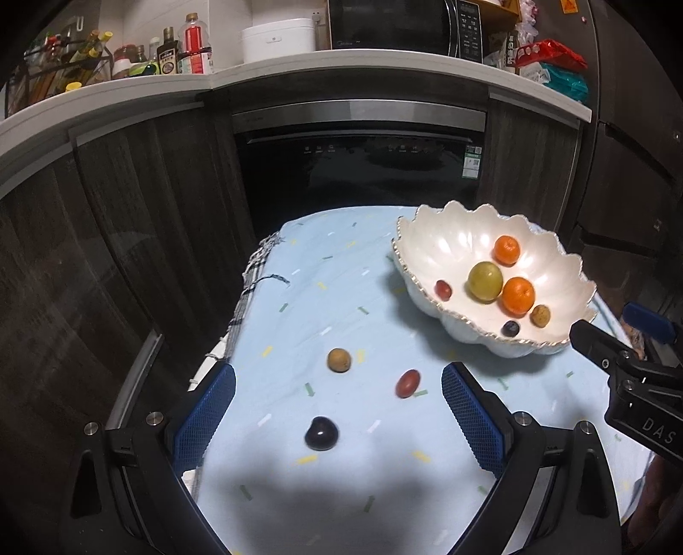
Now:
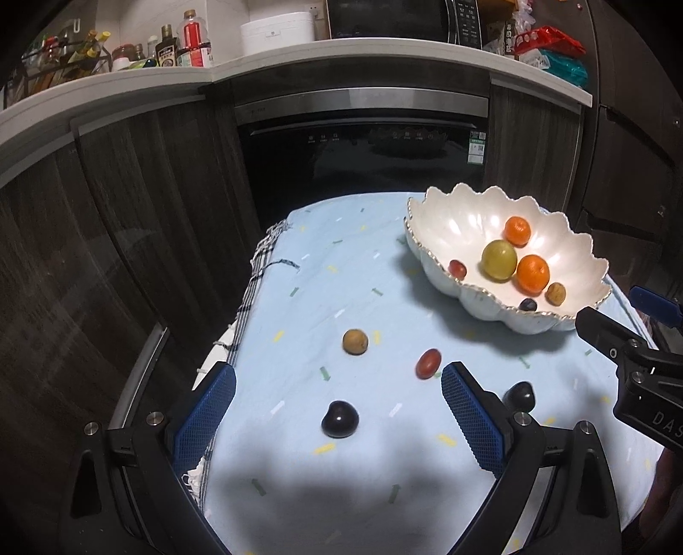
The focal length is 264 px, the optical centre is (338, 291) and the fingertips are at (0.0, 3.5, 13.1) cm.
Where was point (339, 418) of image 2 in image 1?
[320, 433]
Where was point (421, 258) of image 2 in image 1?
[406, 281]
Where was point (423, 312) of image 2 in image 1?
[406, 332]
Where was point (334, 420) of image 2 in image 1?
[316, 434]
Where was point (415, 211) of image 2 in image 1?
[404, 231]
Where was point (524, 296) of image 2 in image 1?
[508, 318]
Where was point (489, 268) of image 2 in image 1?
[475, 289]
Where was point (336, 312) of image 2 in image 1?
[323, 329]
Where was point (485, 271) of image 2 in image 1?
[471, 292]
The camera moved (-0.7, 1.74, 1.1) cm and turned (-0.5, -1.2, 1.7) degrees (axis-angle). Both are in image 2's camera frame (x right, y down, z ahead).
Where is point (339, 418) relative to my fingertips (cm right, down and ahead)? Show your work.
In image 1: (320, 433)
Lens distortion: too large to triangulate
Depth ≈ 17.2 cm
Right of the camera ≈ 0.1 cm
Down from the camera ≈ 9.0 cm
From the fingertips = (right, down, depth) - fingertips = (0.1, 9.0, 17.2) - (0.0, 3.5, 13.1) = (0.1, 5.5, 4.1) cm
Is that point where the fingertips would close? no
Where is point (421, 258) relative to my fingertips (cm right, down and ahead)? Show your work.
In image 1: (406, 281)
Lens distortion: small
With the camera's turn undone = (406, 281) rotated by (0.5, 1.2, -1.7) degrees = (412, 277)
Parallax in y = 277 - 258 = 19 px
Pixels from centre = 277 - 291 = -14 px
Depth = (focal length * move down - pixels from centre * move ahead) / parallax = (264 * 1.74 - (-14) * 1.1) / 19 = (459.36 - (-15.4)) / 19 = 474.76 / 19 = 25.0 cm
Right of the camera ≈ 8.2 cm
Down from the camera ≈ -3.3 cm
From the fingertips = (right, down, depth) - fingertips = (8.2, -3.3, 25.0) - (0.0, 3.5, 13.1) = (8.2, -6.8, 11.9) cm
Is that point where the fingertips would close? no
